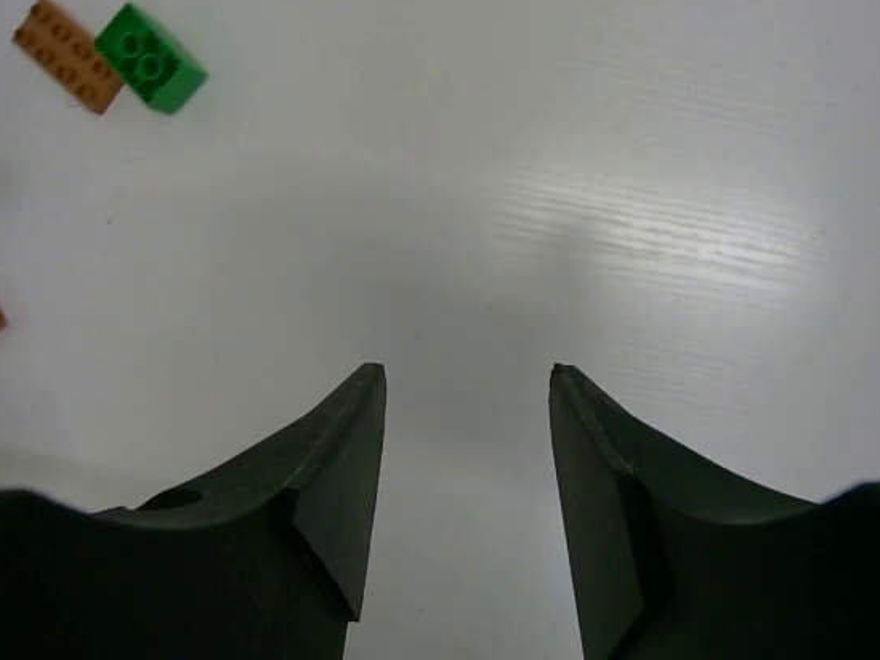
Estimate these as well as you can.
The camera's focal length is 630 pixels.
Measured across, the green brick comes to 0.034 m.
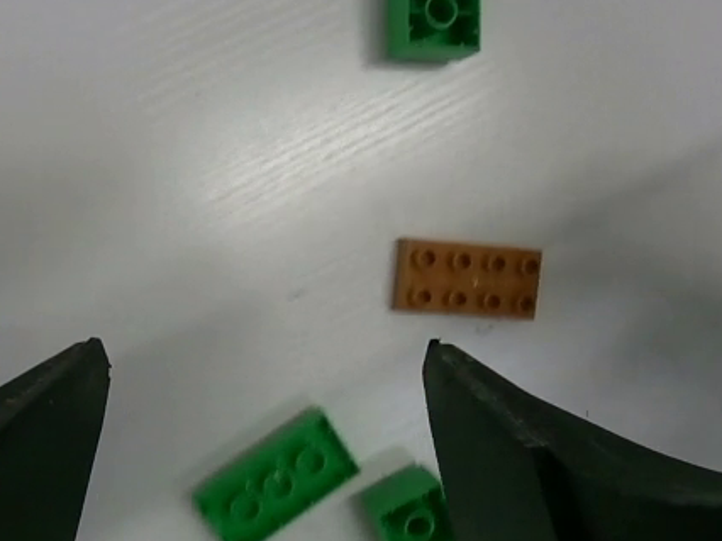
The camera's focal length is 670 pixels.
Measured across, the orange-brown plate located at (466, 277) comes to 0.030 m.
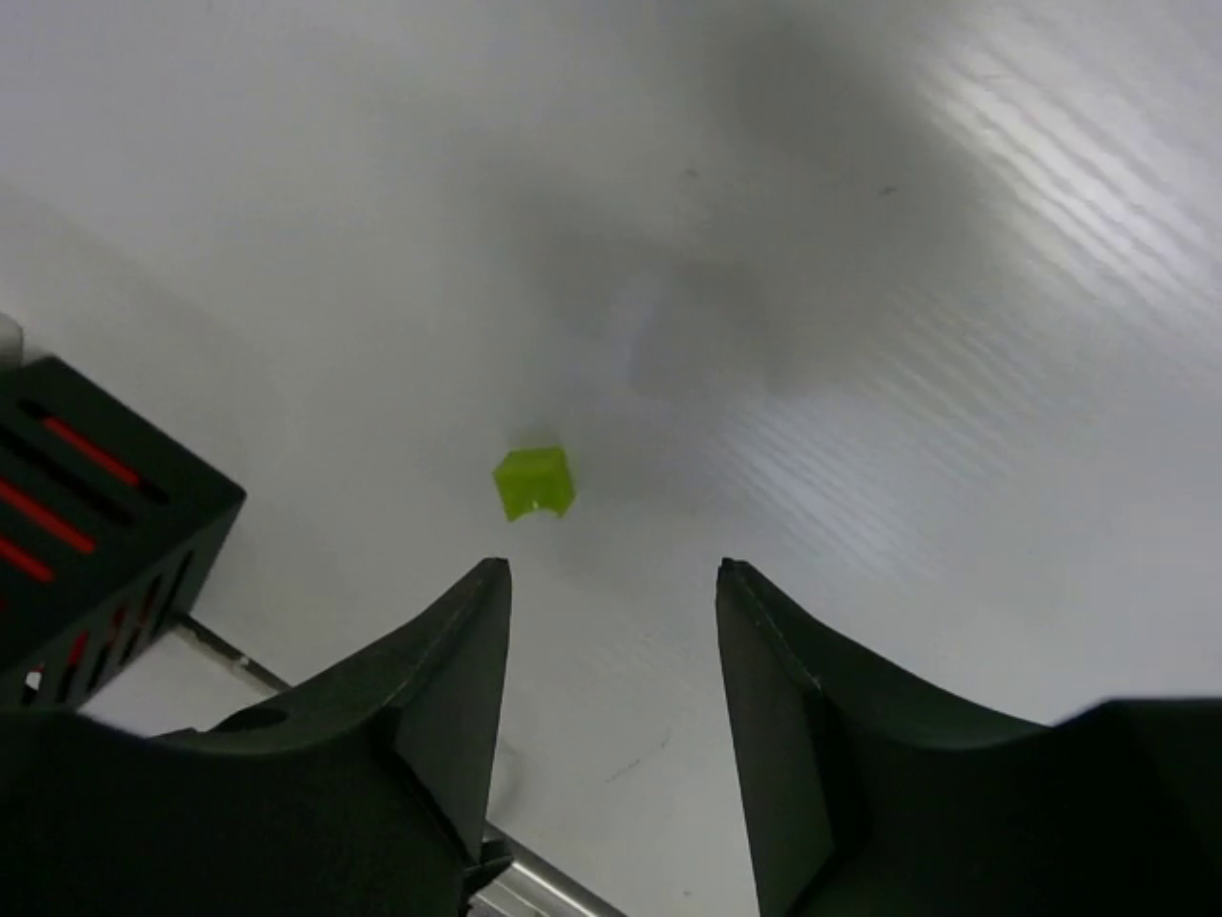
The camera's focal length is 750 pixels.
Measured across, the tiny yellow-green lego comes to 0.020 m.
